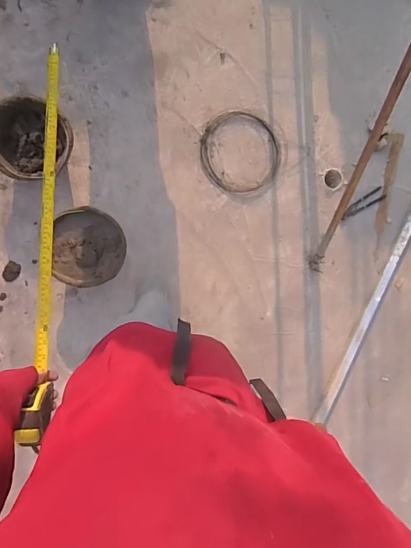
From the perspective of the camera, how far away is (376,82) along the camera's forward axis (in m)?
1.49

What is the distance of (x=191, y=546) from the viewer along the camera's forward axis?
0.587 ft

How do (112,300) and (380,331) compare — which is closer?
(112,300)

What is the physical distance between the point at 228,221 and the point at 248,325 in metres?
0.39

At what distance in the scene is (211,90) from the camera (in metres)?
1.38

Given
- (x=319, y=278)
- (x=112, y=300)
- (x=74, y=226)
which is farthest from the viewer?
(x=319, y=278)

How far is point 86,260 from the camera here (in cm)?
118.2

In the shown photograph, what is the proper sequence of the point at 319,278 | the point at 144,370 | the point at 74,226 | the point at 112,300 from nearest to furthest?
the point at 144,370 < the point at 74,226 < the point at 112,300 < the point at 319,278

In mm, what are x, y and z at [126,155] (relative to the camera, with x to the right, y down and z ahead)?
(-279, -417, 1341)

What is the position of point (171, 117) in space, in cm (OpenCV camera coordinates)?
(-12.2, -56.0, 136.3)

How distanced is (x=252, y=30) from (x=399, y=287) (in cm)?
111.7

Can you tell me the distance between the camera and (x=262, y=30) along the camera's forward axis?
4.617ft

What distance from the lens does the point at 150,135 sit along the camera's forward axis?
1.35 m

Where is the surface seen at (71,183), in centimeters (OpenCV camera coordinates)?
(-46.1, -31.1, 131.2)

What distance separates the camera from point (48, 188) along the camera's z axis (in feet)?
2.44

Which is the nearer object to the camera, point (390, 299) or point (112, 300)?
point (112, 300)

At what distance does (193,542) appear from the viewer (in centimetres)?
18.1

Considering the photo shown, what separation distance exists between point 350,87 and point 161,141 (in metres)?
0.78

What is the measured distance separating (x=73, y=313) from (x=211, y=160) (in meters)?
0.73

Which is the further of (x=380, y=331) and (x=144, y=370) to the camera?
(x=380, y=331)

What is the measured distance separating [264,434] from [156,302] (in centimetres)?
50.0

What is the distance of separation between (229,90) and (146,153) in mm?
386

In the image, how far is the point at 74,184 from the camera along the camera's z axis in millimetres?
1312
